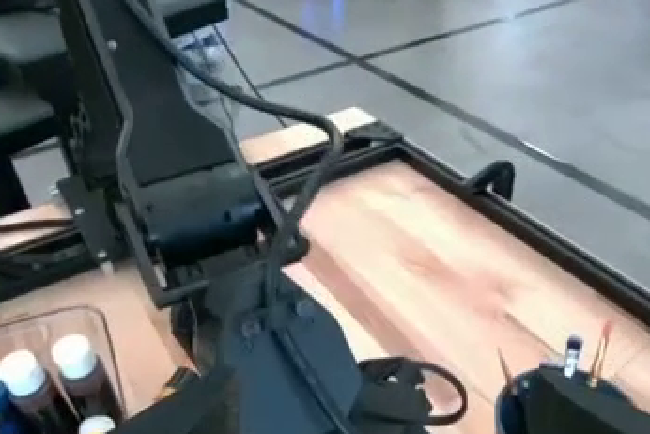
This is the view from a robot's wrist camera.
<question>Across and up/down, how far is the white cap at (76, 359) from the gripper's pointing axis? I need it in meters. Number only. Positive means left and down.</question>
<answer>0.199, 0.153</answer>
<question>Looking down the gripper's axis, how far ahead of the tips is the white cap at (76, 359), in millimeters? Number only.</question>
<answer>310</answer>
